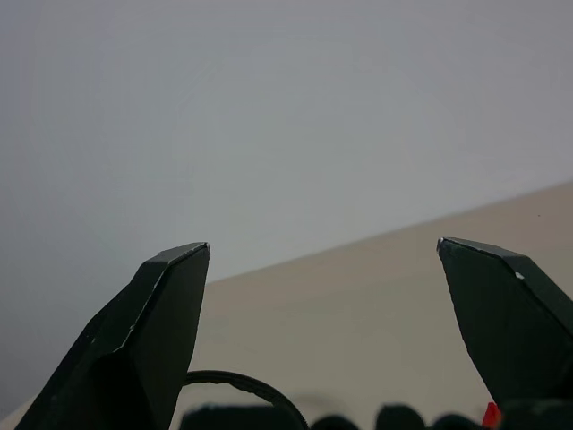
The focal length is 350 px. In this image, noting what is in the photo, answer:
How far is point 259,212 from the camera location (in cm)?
71.7

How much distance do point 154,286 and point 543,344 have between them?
73 mm

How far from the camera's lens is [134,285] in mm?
70

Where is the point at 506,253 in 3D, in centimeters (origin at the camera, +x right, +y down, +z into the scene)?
(5.0, 0.9, 7.8)

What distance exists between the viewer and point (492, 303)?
77 millimetres

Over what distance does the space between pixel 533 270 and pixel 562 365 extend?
0.062 ft

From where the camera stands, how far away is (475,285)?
0.084 metres

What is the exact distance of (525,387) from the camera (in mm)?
69

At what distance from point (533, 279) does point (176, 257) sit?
7.5 centimetres

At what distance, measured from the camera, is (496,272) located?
0.076 metres

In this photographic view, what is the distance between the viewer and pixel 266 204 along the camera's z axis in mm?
704

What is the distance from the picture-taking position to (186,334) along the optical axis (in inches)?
3.27

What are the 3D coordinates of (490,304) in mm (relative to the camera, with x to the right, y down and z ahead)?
(47, 20, 78)

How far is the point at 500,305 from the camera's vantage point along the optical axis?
75 mm

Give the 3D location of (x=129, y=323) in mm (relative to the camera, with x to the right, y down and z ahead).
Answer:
(-27, 19, 61)
